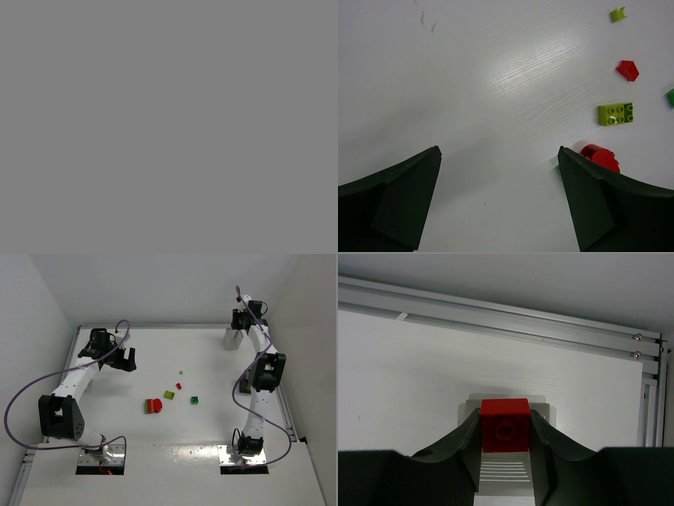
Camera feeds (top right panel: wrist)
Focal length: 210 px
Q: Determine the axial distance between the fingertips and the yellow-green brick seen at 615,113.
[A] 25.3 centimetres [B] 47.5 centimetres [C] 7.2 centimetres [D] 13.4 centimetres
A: [D] 13.4 centimetres
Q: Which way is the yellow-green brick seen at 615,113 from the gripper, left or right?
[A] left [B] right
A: [B] right
